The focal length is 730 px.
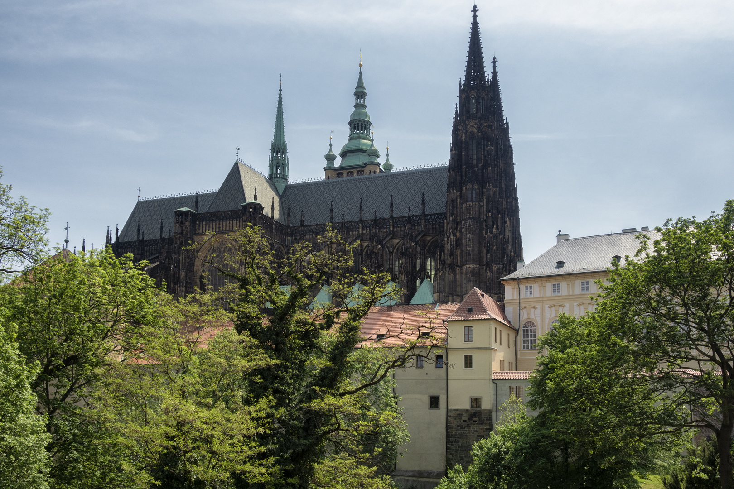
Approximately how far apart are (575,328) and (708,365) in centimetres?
877

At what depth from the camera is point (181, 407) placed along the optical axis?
925 inches

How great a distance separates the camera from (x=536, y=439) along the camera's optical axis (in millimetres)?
34906

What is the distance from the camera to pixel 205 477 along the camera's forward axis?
23.1 m

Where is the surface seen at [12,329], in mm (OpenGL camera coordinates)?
(-12433, -2991, -25547)

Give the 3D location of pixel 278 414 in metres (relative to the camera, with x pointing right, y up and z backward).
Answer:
(-3.04, -5.82, -25.03)

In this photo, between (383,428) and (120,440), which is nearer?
(120,440)

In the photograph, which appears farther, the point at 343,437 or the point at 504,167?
the point at 504,167

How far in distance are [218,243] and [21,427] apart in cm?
5316

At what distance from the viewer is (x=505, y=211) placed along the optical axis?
69.6 m

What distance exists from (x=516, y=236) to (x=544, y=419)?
39.7m

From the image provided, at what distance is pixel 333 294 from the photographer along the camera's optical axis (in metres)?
66.9

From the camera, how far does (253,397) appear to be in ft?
85.8

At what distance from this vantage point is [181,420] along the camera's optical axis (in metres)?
23.5

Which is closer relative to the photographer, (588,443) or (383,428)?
(588,443)

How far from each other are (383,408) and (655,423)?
16479 millimetres

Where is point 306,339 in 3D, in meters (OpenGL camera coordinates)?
(-2.27, -3.58, -27.55)

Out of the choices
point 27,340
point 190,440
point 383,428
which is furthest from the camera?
point 383,428

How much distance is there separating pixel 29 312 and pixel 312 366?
1149 cm

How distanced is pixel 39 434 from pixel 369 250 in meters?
52.4

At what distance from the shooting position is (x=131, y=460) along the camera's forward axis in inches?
1016

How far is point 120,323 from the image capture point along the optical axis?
31125mm

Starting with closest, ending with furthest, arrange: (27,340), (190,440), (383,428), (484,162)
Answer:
(190,440) < (27,340) < (383,428) < (484,162)
